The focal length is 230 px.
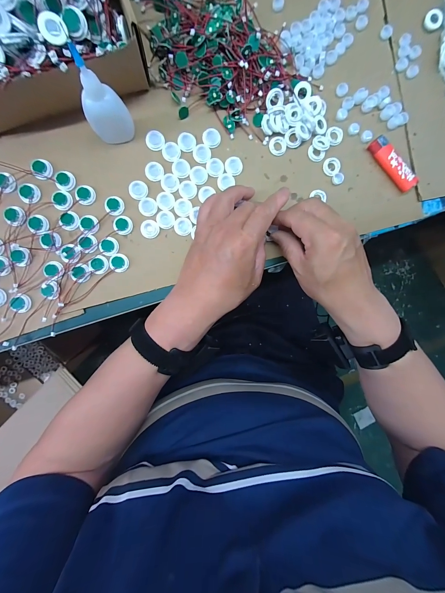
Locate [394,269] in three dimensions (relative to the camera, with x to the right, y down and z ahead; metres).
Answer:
(0.812, -0.127, 1.107)

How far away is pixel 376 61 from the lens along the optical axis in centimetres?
31.7

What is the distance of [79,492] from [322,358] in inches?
15.07

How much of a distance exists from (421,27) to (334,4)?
12.6 centimetres

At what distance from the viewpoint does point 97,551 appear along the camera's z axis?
0.182 m

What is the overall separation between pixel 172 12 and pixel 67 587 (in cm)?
55.6

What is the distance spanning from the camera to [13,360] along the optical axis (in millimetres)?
946

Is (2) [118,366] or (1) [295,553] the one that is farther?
(2) [118,366]

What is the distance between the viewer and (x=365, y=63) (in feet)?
1.029

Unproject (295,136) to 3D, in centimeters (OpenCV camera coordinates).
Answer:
(9.6, -20.9, 30.7)

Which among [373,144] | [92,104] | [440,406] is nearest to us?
[92,104]

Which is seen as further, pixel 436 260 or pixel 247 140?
pixel 436 260

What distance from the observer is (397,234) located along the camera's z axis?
3.401 feet

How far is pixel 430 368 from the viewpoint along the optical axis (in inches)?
11.24

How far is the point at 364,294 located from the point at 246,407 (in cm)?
19.6

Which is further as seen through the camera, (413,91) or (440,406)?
(413,91)

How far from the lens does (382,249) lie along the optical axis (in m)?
1.064

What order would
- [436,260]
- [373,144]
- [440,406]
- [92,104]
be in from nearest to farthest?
[92,104]
[440,406]
[373,144]
[436,260]

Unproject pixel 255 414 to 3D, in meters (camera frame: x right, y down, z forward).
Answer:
(0.041, 0.147, 0.294)

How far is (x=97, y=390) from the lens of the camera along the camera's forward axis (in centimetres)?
26.2

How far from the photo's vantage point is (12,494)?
218mm

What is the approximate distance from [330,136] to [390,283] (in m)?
1.042

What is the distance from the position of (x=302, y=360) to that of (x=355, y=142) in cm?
34.2
